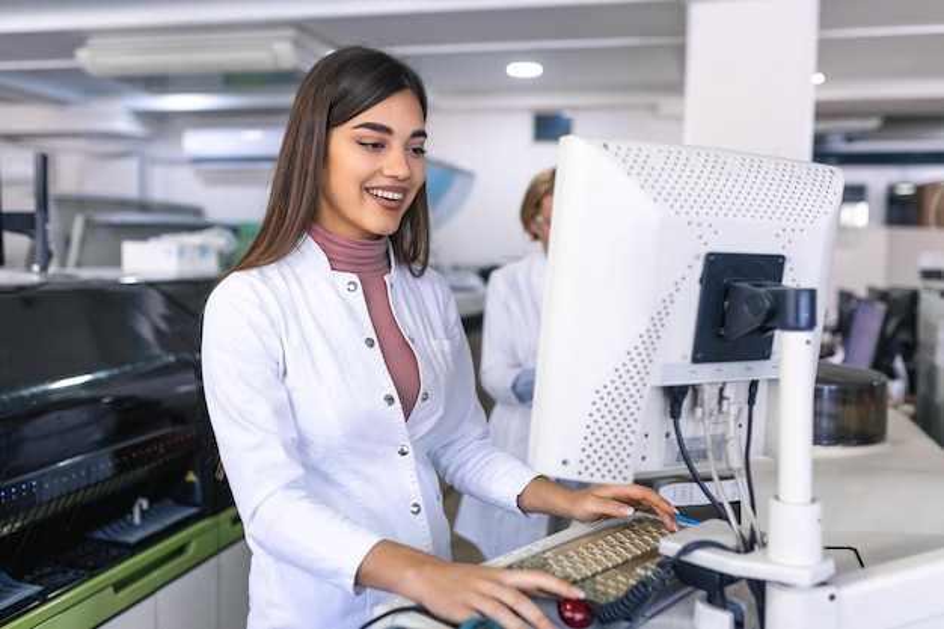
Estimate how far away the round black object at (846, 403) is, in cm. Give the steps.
Edge pixels: (845, 364), (845, 446)
Physical span ≈ 17.8 cm
Span in the image = 446 − 364 = 82 px
Focal length ≈ 870 px
Depth = focal length × physical span ÷ span in the image = 870 × 17.8 ÷ 82 = 188.9 cm
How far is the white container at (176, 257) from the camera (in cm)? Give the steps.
Edge pixels: (121, 256), (218, 256)
Physical span ≈ 31.9 cm
Span in the image = 218 − 121 = 97 px
Depth = focal length × physical span ÷ span in the image = 870 × 31.9 ÷ 97 = 286.1 cm
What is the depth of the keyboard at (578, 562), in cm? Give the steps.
Edge pixels: (486, 564), (667, 529)
Physical span ≈ 22.8 cm
Span in the image = √((667 − 486)² + (564 − 529)²) = 184 px
Depth = focal length × physical span ÷ span in the image = 870 × 22.8 ÷ 184 = 107.8 cm
